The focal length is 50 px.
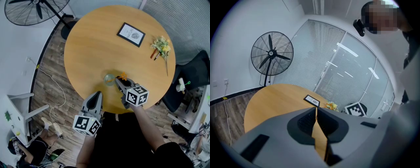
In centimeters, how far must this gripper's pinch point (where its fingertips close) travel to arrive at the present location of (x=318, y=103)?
53.3

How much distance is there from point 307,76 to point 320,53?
54.6 cm

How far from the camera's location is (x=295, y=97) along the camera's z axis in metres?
0.499

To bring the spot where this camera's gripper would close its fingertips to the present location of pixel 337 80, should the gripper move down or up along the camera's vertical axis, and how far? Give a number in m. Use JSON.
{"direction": "up", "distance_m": 0.102}

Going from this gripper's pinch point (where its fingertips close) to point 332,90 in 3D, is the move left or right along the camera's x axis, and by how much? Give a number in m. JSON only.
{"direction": "right", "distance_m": 0.340}

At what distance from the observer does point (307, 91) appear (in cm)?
82.6

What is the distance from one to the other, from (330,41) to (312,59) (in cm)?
57.9

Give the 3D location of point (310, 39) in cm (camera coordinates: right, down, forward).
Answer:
(-11.4, -97.6, 88.7)

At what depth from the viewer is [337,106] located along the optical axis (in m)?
1.015

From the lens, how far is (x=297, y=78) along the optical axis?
3.368 ft

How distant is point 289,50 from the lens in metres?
0.731

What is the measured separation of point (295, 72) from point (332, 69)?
0.784 m

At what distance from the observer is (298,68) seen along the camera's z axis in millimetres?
995

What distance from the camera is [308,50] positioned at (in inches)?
36.52

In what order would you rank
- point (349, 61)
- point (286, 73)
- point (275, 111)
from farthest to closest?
1. point (286, 73)
2. point (349, 61)
3. point (275, 111)

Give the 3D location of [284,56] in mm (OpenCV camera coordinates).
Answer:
(-571, -499, 758)

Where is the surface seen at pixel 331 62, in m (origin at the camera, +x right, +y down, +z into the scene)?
(0.310, -0.422, 0.919)

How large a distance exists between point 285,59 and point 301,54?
1.142ft

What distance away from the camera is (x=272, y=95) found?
334 mm

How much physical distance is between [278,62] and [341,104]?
1575 millimetres

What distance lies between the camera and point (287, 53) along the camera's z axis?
0.752 metres

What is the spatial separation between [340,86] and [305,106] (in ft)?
2.689

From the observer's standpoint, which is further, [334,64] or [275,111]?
[334,64]

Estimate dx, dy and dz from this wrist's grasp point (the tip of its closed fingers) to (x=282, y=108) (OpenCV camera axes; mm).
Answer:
(-239, 126, 177)

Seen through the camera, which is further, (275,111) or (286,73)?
(286,73)

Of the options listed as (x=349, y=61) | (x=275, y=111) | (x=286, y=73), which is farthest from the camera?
(x=286, y=73)

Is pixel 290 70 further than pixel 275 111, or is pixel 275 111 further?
pixel 290 70
